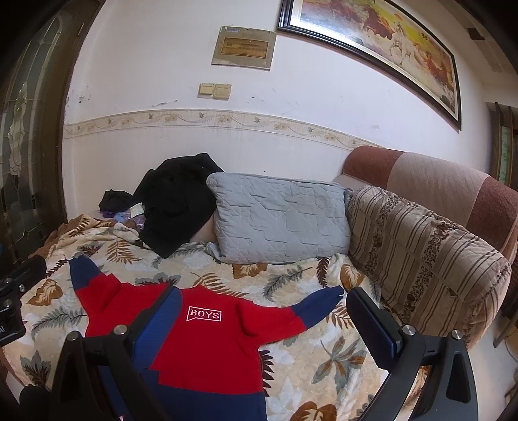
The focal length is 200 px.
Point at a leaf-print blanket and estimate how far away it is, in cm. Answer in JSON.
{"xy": [320, 373], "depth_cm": 33.7}
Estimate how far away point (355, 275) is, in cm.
64.8
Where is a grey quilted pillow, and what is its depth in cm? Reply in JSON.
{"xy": [268, 220], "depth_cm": 73.8}
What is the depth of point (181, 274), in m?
0.598
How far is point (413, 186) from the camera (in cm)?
56.9
